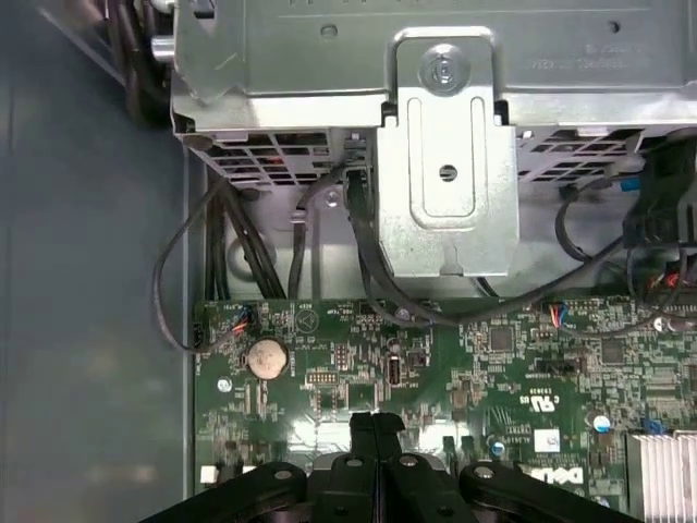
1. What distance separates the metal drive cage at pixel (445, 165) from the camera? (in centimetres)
Around 15.0 cm.
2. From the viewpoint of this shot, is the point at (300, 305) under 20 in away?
Yes.
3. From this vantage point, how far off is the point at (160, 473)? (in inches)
Around 7.6 in.
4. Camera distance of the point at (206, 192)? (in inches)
Around 8.5 in.
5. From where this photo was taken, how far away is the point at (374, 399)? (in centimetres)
Around 22.6 cm.
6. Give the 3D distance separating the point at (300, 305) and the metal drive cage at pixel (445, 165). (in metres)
Around 0.114 m.
